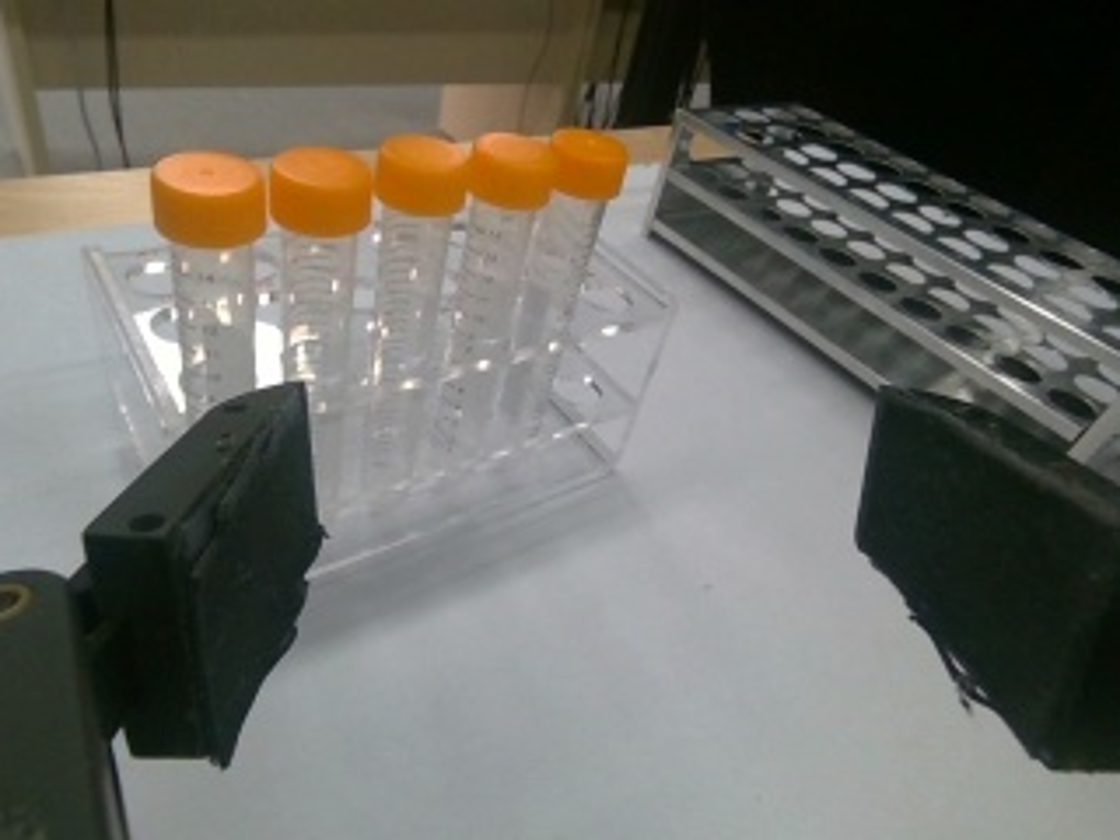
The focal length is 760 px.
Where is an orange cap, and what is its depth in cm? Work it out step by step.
Location: (208, 211)
Edges: (152, 199), (264, 199)
Size in pixels = 264 − 152 = 112 px
Physical size ≈ 2.0 cm
Depth = focal length × physical size / size in pixels = 760 × 2.0 / 112 = 13.6 cm
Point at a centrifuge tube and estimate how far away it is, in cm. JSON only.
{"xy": [421, 162], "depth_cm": 16.5}
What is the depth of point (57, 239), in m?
0.333
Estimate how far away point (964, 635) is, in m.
0.079
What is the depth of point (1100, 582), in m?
0.064
